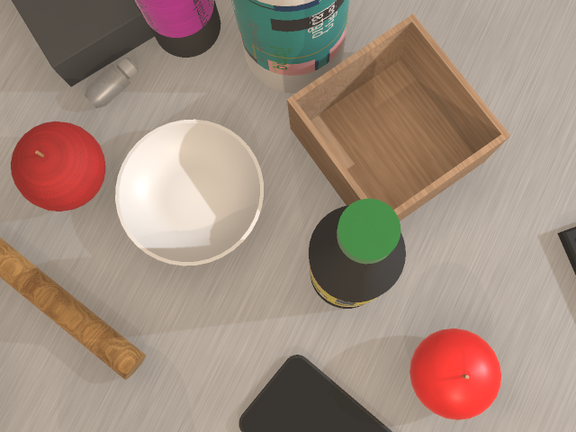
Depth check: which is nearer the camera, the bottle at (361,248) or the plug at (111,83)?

the bottle

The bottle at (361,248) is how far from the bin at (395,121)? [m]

0.270 meters

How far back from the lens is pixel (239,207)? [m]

0.547 meters

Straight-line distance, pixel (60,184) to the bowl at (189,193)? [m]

0.105 meters

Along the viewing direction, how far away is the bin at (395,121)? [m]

0.560 meters

